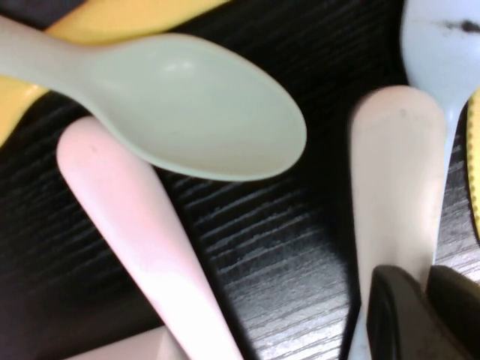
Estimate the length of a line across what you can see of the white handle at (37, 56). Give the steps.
Real size ≈ 1.2 cm
Endpoints: (30, 81), (44, 33)
Size in the image = √((44 − 30)² + (81 − 33)²) = 50 px
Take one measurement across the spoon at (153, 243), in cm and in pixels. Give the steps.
Real size ≈ 1.9 cm
Endpoints: (124, 264), (181, 224)
Size in the image = √((181 − 124)² + (264 − 224)²) = 70 px
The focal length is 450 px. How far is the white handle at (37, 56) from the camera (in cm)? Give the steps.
Depth = focal length × real size / size in the image = 450 × 1.2 / 50 = 10.8 cm
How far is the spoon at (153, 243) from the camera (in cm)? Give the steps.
Depth = focal length × real size / size in the image = 450 × 1.9 / 70 = 12.2 cm
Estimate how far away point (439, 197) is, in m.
0.115
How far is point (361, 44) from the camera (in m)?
0.115
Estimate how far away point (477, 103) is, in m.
0.116
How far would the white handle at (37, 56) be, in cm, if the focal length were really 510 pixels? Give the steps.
Depth = focal length × real size / size in the image = 510 × 1.2 / 50 = 12.2 cm
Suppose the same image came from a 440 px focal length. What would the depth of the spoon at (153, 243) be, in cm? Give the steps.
Depth = focal length × real size / size in the image = 440 × 1.9 / 70 = 11.9 cm
